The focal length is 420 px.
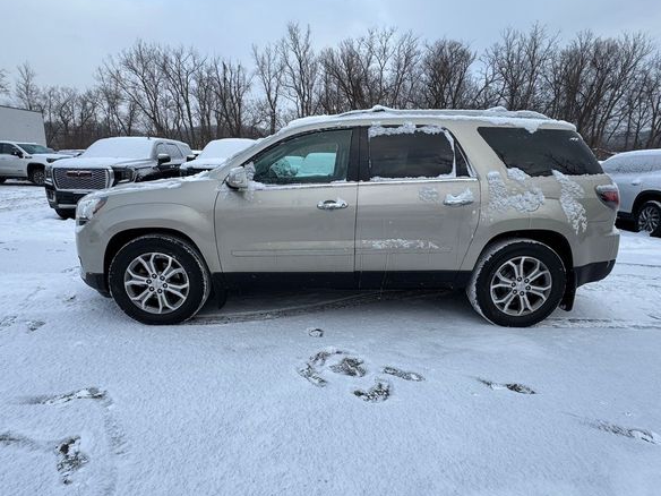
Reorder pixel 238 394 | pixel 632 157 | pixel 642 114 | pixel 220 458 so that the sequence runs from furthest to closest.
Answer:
pixel 642 114
pixel 632 157
pixel 238 394
pixel 220 458

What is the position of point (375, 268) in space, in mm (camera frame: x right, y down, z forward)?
(371, 175, 3529)

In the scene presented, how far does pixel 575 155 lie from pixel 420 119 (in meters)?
1.37

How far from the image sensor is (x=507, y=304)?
3.61 metres

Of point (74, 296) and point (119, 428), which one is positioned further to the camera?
point (74, 296)

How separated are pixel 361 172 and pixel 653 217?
7.75 meters

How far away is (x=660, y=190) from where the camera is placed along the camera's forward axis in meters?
8.14

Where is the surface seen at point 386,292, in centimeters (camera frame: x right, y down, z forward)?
(59, 48, 450)

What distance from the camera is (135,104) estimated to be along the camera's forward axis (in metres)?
49.4

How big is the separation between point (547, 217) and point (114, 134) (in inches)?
2354

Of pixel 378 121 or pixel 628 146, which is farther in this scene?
pixel 628 146

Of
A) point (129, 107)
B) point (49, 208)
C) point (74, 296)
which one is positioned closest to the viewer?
point (74, 296)

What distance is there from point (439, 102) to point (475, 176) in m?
38.3

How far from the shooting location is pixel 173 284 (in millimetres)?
3553

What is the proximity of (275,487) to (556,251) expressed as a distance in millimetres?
2973

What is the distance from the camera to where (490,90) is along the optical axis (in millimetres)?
38458

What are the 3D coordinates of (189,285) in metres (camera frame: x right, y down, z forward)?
(-1.18, 0.32, 3.53)

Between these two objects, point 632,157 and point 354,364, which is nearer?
point 354,364

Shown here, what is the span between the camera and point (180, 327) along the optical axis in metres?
3.52

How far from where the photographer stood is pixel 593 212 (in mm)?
3547

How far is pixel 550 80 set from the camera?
37549mm

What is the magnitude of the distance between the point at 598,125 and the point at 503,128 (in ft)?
144

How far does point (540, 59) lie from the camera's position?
37317 millimetres
